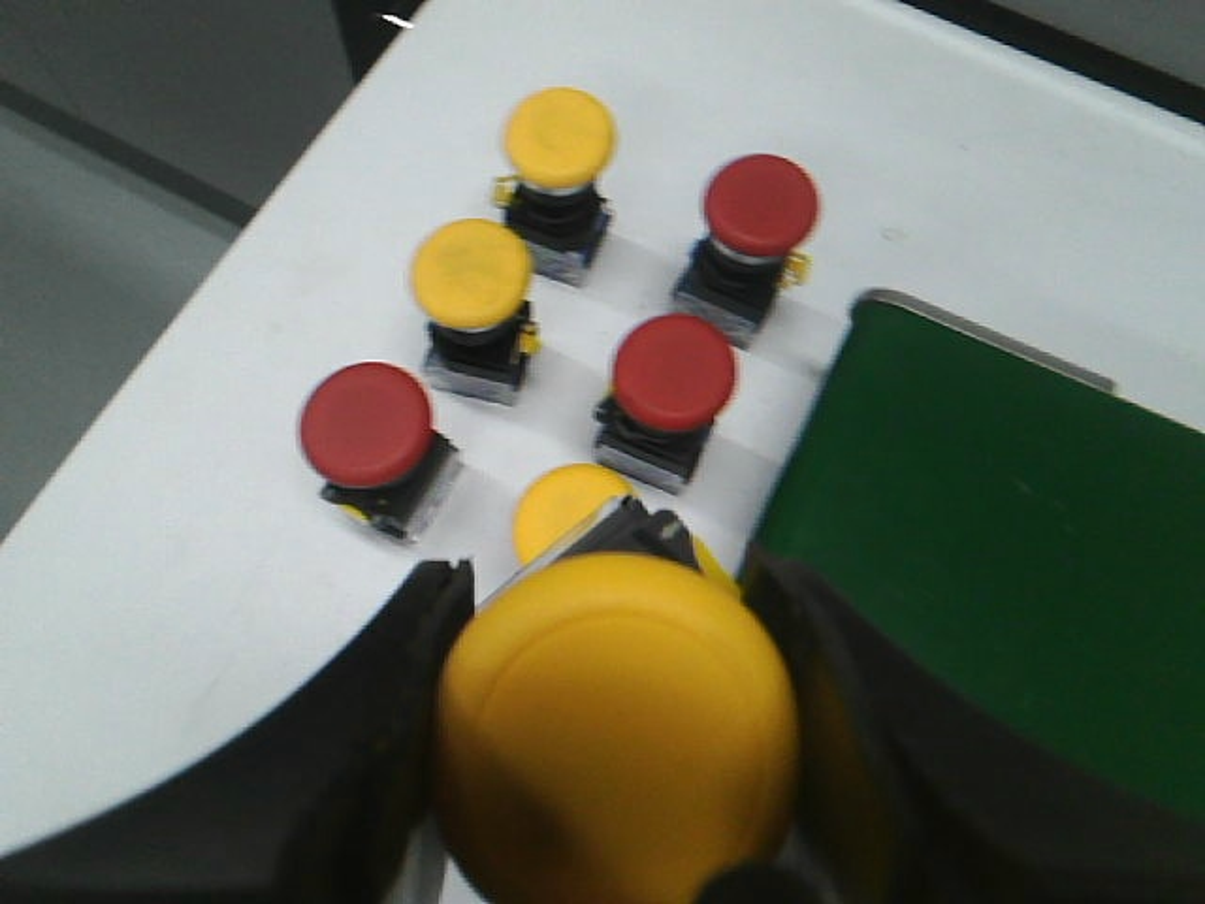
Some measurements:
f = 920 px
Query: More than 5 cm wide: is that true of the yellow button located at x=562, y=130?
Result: no
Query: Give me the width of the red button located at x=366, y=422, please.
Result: ~4 cm
